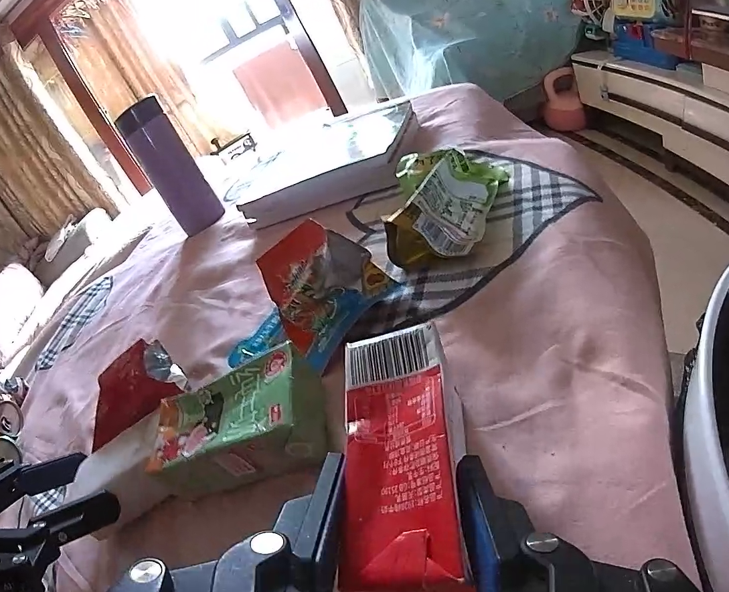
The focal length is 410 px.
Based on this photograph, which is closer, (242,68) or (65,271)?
(65,271)

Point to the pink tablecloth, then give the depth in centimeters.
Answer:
(558, 368), 14.6 centimeters

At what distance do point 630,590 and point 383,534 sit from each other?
0.058 m

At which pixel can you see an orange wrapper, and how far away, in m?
(310,281), 0.225 m

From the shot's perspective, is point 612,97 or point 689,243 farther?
point 612,97

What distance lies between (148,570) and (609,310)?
180mm

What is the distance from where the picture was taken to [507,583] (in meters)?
0.061

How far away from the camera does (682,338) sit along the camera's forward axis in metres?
0.621

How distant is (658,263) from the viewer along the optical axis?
777 millimetres

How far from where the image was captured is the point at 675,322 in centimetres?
65.3

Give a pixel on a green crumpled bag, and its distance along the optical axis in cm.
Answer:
[444, 209], 23.7 cm

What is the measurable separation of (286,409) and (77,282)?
1.860 m

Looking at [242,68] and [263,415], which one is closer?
[263,415]

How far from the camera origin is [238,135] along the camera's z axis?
3.573 meters

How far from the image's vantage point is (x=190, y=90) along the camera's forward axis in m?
3.213

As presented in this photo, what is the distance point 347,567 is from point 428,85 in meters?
1.687

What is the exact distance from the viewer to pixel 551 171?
10.03 inches

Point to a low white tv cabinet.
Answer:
(725, 114)

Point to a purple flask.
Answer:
(169, 167)

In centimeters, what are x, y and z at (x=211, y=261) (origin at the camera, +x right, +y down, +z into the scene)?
(-15.6, -3.9, 40.2)

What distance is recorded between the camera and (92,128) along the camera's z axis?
2157 millimetres

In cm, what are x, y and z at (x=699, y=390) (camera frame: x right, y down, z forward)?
(10.1, 2.5, 9.2)

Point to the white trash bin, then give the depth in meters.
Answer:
[718,435], 0.079 meters
